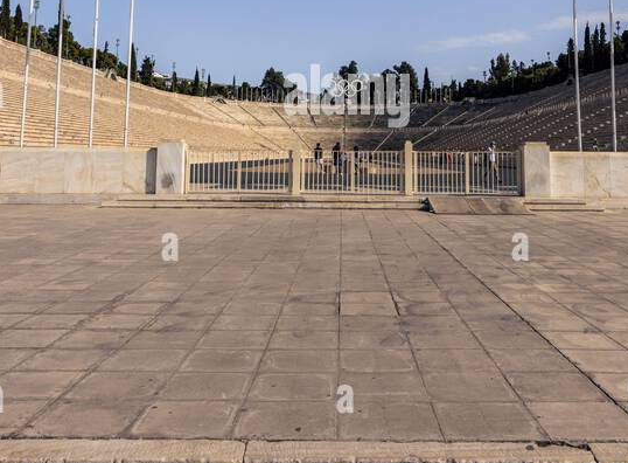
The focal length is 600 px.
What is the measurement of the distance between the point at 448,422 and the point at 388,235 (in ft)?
27.6

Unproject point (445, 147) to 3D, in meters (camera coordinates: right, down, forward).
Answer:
(16.11, -10.38, 70.94)

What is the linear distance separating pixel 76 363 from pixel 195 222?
942 centimetres

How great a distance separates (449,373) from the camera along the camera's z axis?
4.65 meters

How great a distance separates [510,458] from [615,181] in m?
15.3

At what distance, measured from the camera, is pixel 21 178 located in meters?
17.4

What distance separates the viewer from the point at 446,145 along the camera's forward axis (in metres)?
70.8

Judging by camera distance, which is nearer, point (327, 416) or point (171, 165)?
point (327, 416)

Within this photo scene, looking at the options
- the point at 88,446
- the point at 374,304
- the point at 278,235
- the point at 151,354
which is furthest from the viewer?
the point at 278,235

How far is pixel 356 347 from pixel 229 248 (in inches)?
220

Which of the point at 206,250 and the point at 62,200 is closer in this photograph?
the point at 206,250

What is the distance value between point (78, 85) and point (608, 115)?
45.6m

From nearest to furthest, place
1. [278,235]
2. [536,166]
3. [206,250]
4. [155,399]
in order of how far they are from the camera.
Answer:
[155,399], [206,250], [278,235], [536,166]

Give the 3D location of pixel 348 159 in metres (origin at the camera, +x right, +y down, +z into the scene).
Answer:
(1.15, -2.37, 18.85)

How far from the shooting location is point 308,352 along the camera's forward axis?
17.0 ft

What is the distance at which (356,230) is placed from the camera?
506 inches

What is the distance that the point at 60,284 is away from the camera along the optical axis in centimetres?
775

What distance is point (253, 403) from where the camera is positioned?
415 centimetres

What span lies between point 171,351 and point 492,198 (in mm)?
13072

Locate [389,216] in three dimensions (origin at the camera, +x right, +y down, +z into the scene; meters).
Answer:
(2.02, -0.46, 15.69)

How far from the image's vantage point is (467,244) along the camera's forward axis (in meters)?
10.9

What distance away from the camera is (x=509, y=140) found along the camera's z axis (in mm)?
52753

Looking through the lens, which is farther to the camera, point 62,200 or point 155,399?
point 62,200
